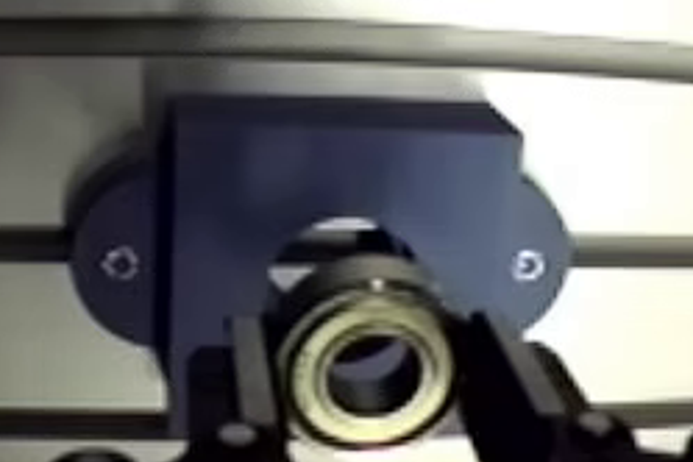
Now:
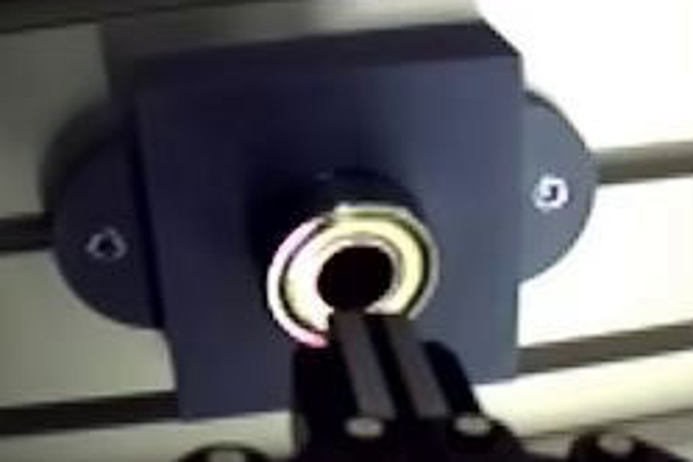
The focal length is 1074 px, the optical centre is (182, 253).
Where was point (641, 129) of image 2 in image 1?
[615, 219]
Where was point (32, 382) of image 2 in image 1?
[31, 387]
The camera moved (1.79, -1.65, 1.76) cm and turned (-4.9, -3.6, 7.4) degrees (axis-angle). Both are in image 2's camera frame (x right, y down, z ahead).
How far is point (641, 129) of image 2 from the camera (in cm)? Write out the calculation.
In image 1: (615, 219)
Lens distortion: too large to triangulate
Depth ~ 22.6 cm
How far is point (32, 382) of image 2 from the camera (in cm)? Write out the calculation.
In image 1: (31, 387)
Lens distortion: small
With the camera's turn undone = (31, 387) rotated by (4.9, 3.6, -7.4) degrees = (112, 308)
Shift in x = 112 - 32 = 80 px
Pixels from centre = 112 - 182 = -70 px
Depth = (focal length * move right - pixels from centre * move ahead) / shift = (1074 * 1.79 - (-70) * 1.76) / 80 = (1922.46 - (-123.2)) / 80 = 2045.66 / 80 = 25.6 cm
